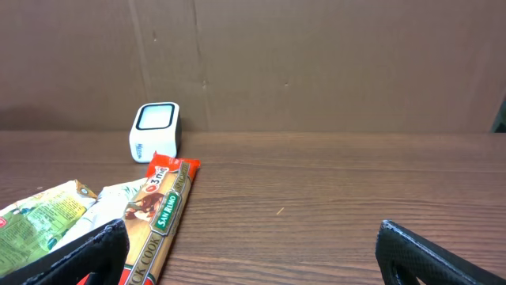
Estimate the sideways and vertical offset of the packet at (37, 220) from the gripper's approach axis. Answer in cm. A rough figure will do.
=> left: 23cm; down: 12cm
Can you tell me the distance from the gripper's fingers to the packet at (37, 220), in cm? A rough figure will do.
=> 30cm
